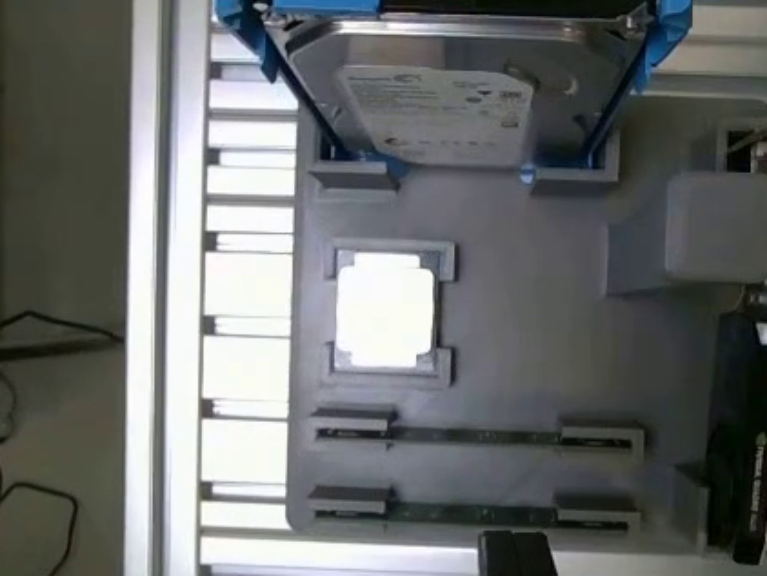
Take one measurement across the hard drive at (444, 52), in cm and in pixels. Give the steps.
True size: about 11.4 cm
Edge pixels: (247, 45), (661, 60)
Apparent size = sqrt((661 - 247)^2 + (60 - 45)^2) = 414 px
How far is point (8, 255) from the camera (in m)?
1.15
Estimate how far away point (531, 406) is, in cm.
32.7
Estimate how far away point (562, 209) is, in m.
0.33
